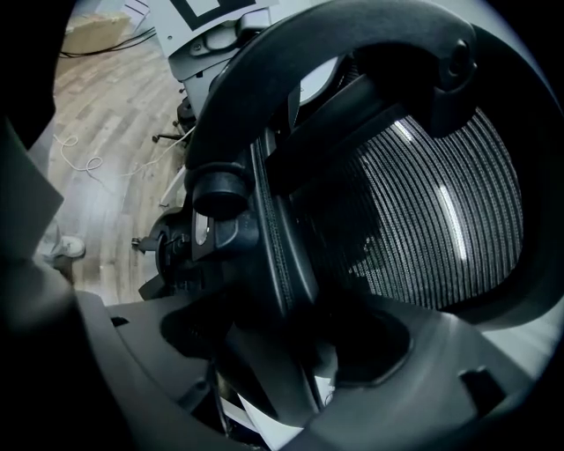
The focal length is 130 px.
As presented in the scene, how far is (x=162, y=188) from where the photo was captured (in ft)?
2.716

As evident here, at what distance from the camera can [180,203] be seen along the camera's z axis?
3.095 feet

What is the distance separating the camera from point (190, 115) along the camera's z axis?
692 mm
